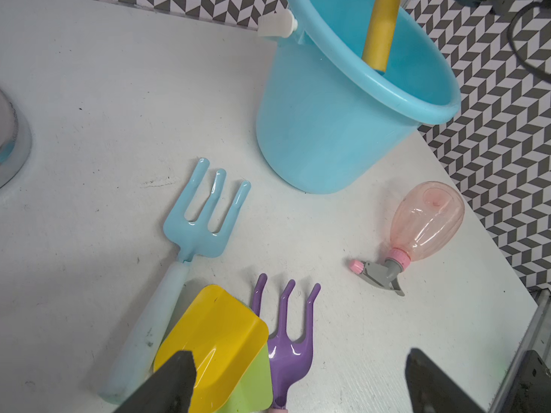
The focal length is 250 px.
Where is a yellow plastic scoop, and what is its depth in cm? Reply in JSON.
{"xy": [218, 330], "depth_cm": 22.5}
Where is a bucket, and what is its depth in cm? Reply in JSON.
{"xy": [338, 113], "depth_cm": 24.2}
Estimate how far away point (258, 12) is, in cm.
51.8
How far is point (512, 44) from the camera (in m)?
0.42
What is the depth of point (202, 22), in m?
0.44
